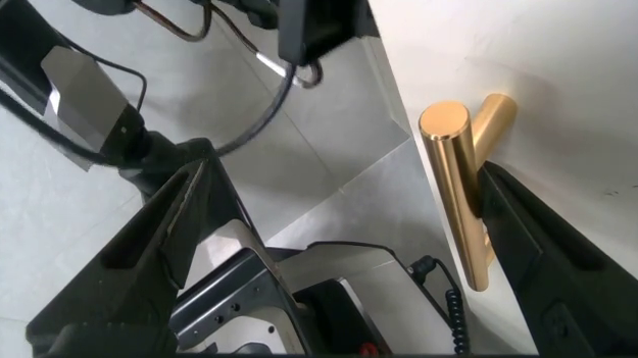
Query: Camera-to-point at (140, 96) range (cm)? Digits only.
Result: 62.5
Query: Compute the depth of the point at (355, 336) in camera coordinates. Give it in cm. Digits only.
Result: 54.9
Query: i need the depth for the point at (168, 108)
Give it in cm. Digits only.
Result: 66.6
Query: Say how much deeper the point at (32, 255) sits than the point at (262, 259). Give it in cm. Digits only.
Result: 28.7
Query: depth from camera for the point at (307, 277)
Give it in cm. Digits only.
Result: 63.8
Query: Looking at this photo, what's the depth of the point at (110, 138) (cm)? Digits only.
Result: 40.4
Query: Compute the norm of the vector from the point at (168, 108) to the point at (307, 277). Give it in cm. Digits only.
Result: 43.2
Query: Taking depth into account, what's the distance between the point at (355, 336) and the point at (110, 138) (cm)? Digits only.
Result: 46.2
